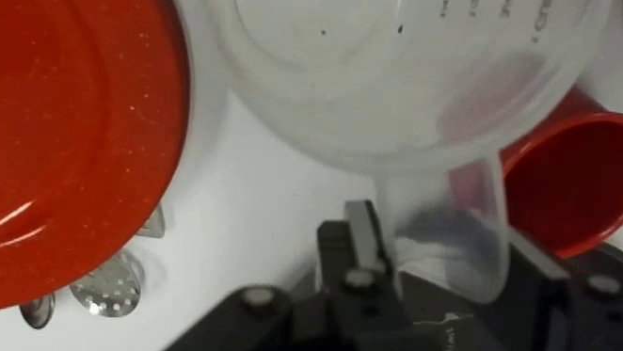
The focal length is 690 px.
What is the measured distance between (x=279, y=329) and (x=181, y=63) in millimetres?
226

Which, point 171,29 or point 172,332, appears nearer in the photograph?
point 171,29

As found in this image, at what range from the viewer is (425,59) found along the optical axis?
0.688 feet

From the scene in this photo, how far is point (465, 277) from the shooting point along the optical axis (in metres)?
0.160

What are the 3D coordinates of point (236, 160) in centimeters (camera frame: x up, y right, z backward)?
(0.9, -4.3, -39.4)

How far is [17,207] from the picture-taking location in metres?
0.363

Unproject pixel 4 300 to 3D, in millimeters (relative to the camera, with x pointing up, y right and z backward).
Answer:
(-70, -171, -380)

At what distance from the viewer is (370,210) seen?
0.165 m

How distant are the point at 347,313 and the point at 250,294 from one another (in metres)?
0.017

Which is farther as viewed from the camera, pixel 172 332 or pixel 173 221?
pixel 172 332

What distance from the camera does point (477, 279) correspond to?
158 millimetres

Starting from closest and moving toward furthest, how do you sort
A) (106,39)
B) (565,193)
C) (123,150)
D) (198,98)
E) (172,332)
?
(106,39) < (123,150) < (198,98) < (565,193) < (172,332)

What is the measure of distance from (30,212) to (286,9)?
220 mm

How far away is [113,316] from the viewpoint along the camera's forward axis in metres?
0.435

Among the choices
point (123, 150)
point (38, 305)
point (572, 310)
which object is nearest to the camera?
point (572, 310)

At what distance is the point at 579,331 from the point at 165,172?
0.874ft

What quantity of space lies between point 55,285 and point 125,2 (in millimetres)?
171

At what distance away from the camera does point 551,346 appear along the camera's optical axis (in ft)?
0.426

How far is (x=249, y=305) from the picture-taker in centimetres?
11.7

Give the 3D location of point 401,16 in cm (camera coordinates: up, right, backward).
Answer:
(4.9, 2.7, -21.2)

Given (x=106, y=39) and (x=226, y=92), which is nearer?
(x=106, y=39)

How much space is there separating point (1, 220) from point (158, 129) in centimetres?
10.6

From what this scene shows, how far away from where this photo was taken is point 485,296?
0.518ft
